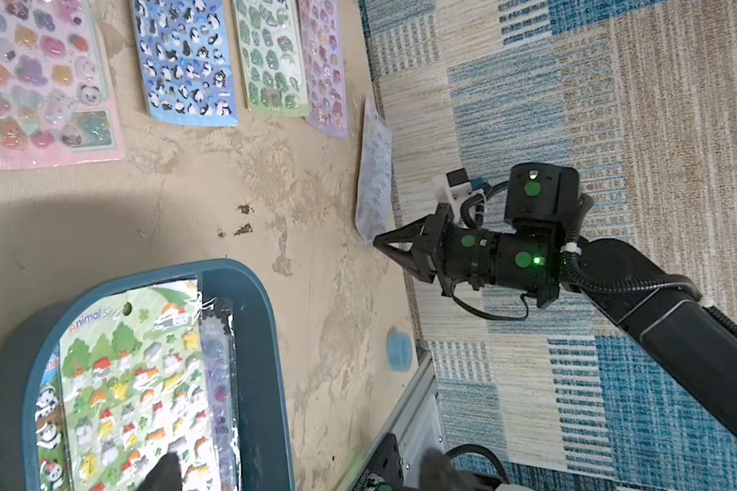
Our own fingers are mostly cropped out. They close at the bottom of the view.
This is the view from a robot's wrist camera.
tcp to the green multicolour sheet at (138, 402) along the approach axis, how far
Roughly 12.6 cm.
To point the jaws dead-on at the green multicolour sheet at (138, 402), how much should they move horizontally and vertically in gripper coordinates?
9.9 cm left; 12.2 cm down.
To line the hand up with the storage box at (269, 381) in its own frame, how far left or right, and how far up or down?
2.5 cm left; 14.0 cm down.
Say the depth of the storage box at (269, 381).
Roughly 30.1 cm.
